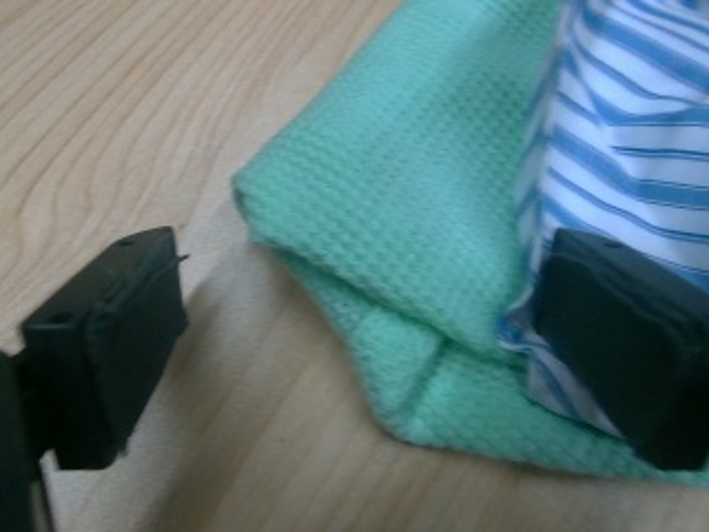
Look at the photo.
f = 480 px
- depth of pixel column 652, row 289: 6.8cm.
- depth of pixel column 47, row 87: 12.1cm.
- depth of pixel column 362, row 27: 13.6cm.
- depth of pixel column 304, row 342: 10.1cm.
